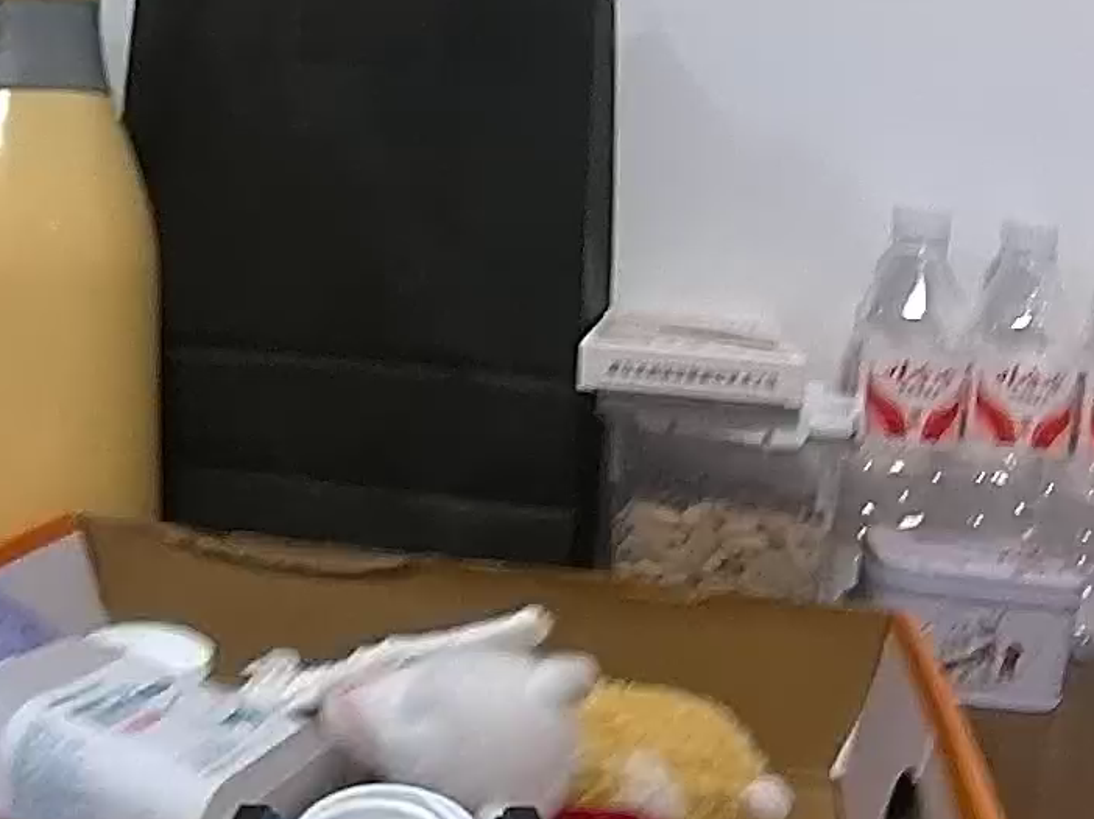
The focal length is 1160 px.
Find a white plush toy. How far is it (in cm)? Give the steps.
Location: (476, 727)
Edge pixels: (321, 723), (579, 737)
Apparent size = sqrt((579 - 321)^2 + (737 - 723)^2) = 258 px
Actual size: about 6.3 cm
Distance = focal length * actual size / apparent size = 1160 * 6.3 / 258 = 28.3 cm
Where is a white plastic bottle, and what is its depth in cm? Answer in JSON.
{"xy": [1021, 404], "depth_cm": 51.9}
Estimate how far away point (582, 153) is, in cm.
49.0
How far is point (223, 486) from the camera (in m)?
0.592
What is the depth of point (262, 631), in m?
0.452
